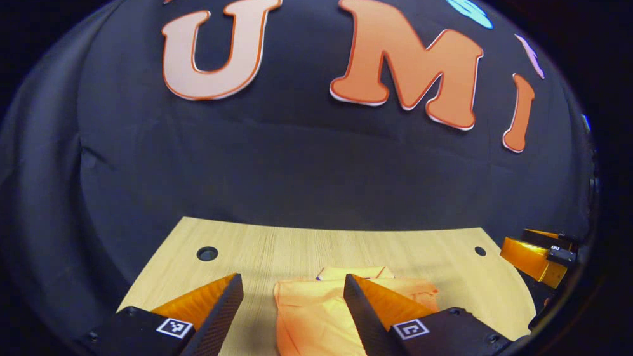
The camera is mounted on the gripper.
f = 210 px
<question>Please give distance of the light wooden table at (x=268, y=259) from the orange polo shirt at (x=319, y=329).
A) 14.6 inches B) 23.4 inches C) 9.2 inches D) 5.7 inches</question>
<answer>C)</answer>
<question>Give the depth of the orange polo shirt at (x=319, y=329) relative to the camera.
A) 10.5 inches B) 5.2 inches</question>
<answer>A)</answer>
<question>Find the distance between the light wooden table at (x=268, y=259) and the camera.
A) 11.2 inches B) 17.4 inches</question>
<answer>B)</answer>
<question>Which is at less depth: pixel (x=296, y=297) or pixel (x=209, y=205)?
A) pixel (x=209, y=205) B) pixel (x=296, y=297)</question>
<answer>B)</answer>
<question>Work out how far pixel (x=253, y=278) is from pixel (x=264, y=317).
A) 4.4 inches B) 3.1 inches</question>
<answer>A)</answer>
<question>What's the distance to pixel (x=211, y=260) from the camera position?
A) 9.9 inches B) 15.9 inches C) 3.8 inches D) 6.1 inches</question>
<answer>B)</answer>
